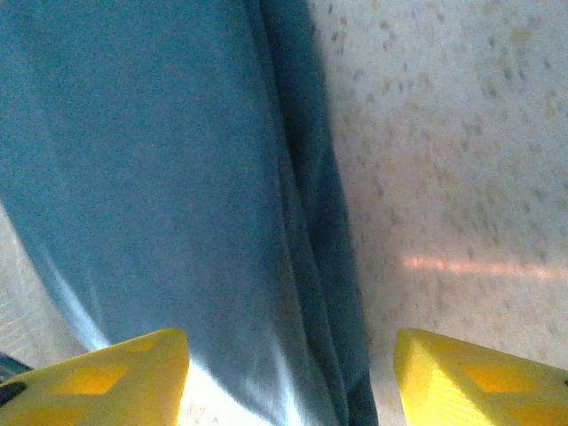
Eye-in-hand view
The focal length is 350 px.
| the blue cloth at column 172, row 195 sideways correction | 4.8 cm to the left. |
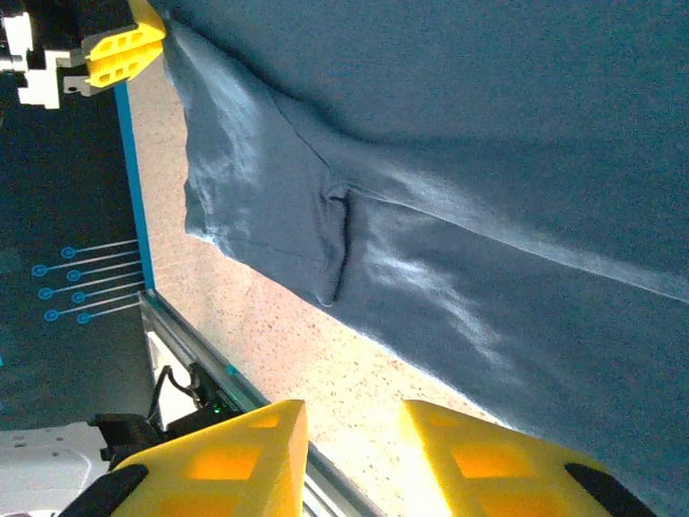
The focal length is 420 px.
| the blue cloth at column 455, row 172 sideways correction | 4.9 cm to the right. |
